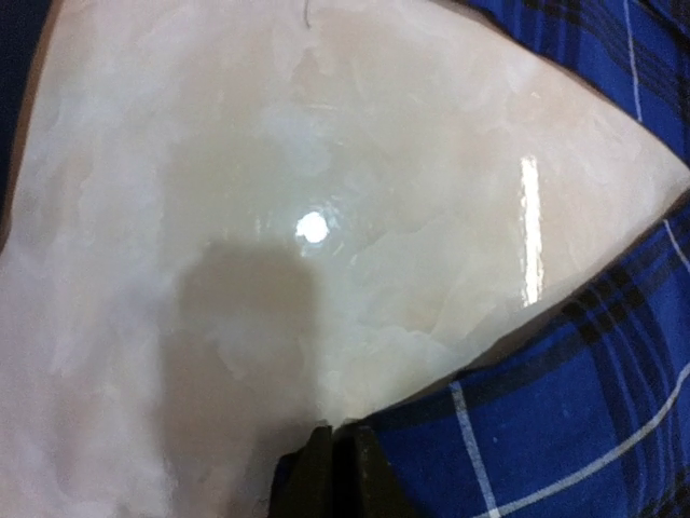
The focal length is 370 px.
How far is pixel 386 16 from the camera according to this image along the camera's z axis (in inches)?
4.23

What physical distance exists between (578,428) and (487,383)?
0.035 metres

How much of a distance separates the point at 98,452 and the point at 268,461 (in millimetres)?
55

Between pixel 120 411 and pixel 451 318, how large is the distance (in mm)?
102

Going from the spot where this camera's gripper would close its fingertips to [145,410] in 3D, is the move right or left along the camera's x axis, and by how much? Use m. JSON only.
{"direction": "left", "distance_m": 0.057}

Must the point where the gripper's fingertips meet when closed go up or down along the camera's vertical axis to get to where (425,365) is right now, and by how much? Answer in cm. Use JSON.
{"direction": "up", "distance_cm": 2.0}

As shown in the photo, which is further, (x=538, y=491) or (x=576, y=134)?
(x=576, y=134)

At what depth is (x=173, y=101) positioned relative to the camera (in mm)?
95

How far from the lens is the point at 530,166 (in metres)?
0.113

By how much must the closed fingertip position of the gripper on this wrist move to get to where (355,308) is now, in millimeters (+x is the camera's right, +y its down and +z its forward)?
(3, -38, 7)

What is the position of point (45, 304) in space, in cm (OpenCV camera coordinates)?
(-8.9, 1.5, 8.5)

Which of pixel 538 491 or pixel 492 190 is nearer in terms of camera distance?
pixel 538 491

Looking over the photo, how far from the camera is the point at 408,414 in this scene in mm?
93

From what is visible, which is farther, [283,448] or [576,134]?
[576,134]

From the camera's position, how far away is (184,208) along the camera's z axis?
0.094m

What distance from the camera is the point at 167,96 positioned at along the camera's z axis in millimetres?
94

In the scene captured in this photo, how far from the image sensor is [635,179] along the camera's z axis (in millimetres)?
123

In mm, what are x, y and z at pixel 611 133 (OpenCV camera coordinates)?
(116, -51, 122)

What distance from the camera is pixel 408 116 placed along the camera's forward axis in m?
0.106

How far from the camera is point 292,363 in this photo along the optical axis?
0.096m

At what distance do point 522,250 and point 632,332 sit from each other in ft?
0.166

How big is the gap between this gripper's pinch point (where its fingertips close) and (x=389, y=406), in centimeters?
1.7

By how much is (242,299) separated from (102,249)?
0.044m

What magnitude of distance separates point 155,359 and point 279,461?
0.046 metres

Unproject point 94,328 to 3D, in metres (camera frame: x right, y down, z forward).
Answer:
(-0.071, 0.022, 0.087)
